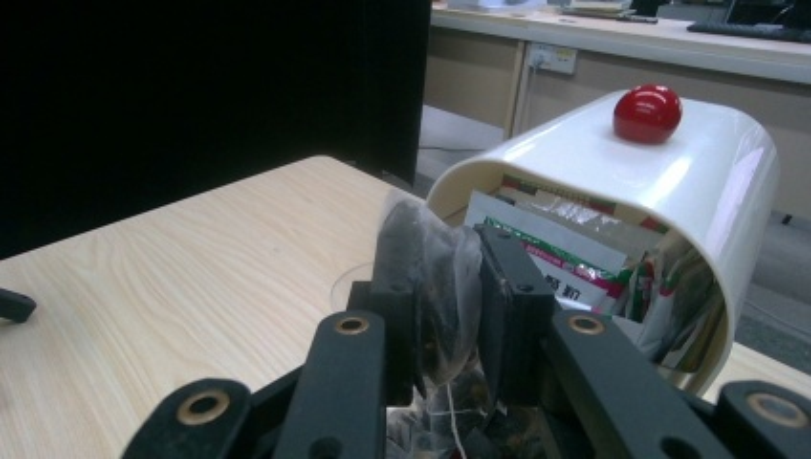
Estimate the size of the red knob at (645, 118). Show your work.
Physical span ≈ 2.4 cm
Endpoints: (641, 141), (653, 85)
Apparent span = √((653 - 641)² + (141 - 85)²) = 57 px
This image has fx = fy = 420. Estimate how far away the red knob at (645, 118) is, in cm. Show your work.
Depth = focal length × physical span / apparent span = 420 × 2.4 / 57 = 17.7 cm
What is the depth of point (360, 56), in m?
1.292
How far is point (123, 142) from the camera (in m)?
0.856
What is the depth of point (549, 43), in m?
1.404
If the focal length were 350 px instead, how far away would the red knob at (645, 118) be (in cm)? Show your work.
Depth = focal length × physical span / apparent span = 350 × 2.4 / 57 = 14.7 cm
